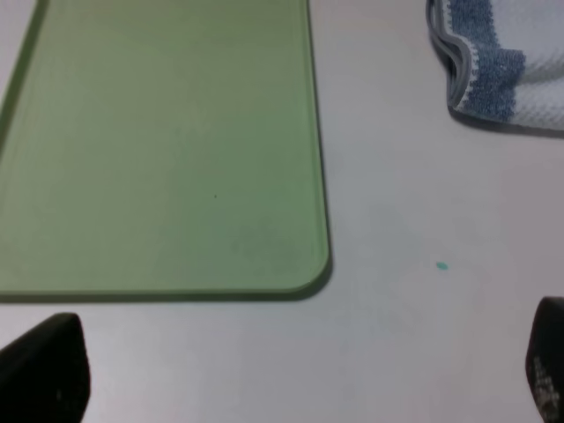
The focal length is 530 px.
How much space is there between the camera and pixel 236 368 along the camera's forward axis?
1.153 ft

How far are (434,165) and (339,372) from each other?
19.8 cm

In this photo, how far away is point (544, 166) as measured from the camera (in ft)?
1.51

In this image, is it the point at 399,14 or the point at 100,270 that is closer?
the point at 100,270

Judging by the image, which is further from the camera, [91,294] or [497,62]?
[497,62]

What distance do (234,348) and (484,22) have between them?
40.6 centimetres

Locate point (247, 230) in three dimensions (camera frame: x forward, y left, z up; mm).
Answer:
(408, 26, -16)

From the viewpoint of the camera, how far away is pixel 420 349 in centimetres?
36.6

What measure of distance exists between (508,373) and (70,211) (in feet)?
1.09

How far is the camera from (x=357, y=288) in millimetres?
388

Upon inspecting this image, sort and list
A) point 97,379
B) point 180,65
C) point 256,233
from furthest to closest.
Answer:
point 180,65
point 256,233
point 97,379

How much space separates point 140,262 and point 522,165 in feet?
1.06

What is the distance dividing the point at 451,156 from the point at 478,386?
194 millimetres

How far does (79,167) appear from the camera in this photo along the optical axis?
432mm

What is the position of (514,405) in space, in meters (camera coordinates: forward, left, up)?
(0.348, -0.150, -0.126)

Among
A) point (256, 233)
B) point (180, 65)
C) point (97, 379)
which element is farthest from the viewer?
point (180, 65)

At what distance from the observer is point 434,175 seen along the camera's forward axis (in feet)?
1.47

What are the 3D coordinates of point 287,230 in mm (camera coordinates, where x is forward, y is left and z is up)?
(410, -5, -16)

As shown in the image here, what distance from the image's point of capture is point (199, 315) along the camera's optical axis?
0.37m

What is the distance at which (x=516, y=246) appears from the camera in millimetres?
414

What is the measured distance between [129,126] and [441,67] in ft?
0.98

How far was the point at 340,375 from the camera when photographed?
0.35 metres

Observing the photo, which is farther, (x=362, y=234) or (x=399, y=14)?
(x=399, y=14)
